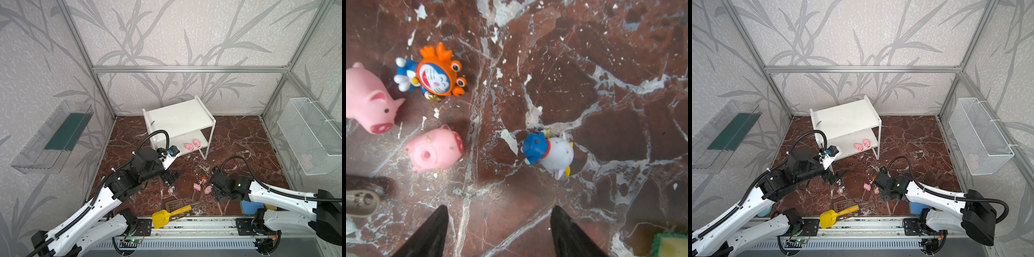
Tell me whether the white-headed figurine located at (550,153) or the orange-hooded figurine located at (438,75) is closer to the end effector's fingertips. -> the white-headed figurine
